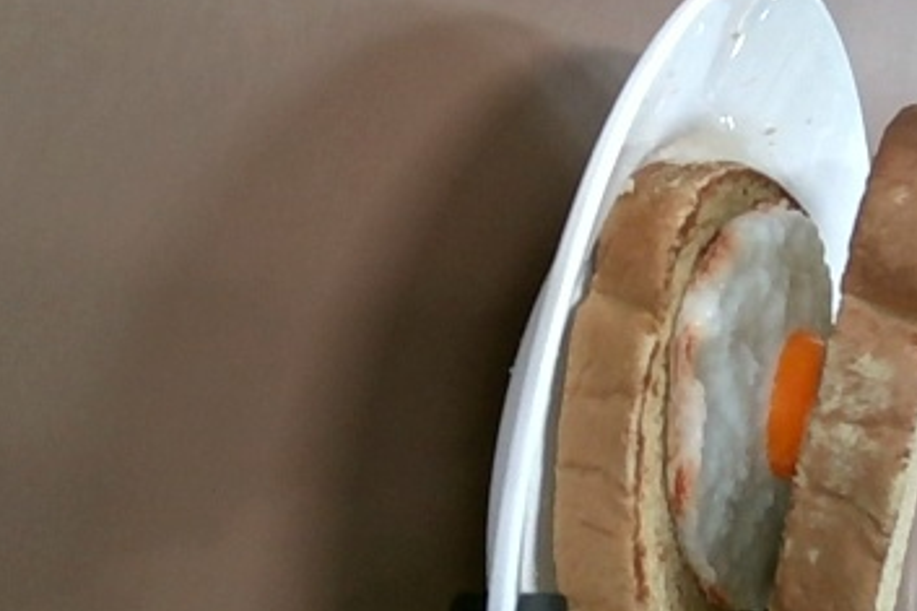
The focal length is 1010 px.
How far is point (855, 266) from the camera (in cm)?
17.9
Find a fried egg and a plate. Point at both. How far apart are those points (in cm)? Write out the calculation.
Fried egg: at (731, 417), depth ≈ 20.1 cm
Plate: at (744, 79), depth ≈ 22.6 cm
Difference in the image plane ≈ 7.3 cm
Depth difference = 22.6 - 20.1 = 2.5 cm
Total distance = sqrt(difference in the image plane^2 + depth difference^2) = sqrt(7.3^2 + 2.5^2) = 7.7 cm
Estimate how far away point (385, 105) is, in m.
0.169
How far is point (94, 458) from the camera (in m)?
0.123
